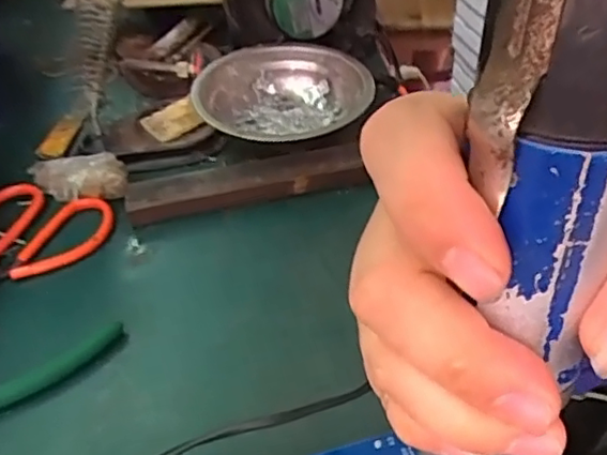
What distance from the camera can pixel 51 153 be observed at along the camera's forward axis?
1.748ft

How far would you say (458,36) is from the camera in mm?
695

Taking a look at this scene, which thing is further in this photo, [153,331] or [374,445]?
[153,331]

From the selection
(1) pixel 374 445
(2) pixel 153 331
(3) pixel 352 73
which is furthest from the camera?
(3) pixel 352 73

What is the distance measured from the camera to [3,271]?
42.6cm

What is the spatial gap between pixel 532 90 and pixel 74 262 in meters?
0.365

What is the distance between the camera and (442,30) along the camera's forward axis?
1.380m

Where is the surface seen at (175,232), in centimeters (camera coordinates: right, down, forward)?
(-8.1, 0.5, 44.7)

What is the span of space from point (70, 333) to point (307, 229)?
0.156 metres

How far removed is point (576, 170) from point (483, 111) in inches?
0.83

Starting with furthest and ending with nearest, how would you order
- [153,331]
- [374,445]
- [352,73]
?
[352,73] > [153,331] > [374,445]

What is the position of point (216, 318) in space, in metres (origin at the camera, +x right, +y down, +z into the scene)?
(-0.048, 0.053, 0.384)

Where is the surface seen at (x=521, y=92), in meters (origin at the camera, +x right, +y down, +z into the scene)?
(0.040, -0.024, 0.120)

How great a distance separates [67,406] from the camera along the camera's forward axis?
35.1 centimetres

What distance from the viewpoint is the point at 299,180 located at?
459 millimetres

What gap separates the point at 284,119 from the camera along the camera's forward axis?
52.7 centimetres

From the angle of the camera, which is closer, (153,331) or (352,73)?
(153,331)

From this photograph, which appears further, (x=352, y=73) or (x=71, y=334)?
(x=352, y=73)

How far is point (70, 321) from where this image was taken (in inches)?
15.53

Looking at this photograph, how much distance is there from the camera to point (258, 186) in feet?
1.504

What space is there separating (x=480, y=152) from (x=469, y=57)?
23.92 inches

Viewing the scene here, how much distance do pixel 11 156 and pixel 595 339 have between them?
0.510m

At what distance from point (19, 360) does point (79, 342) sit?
0.032 m
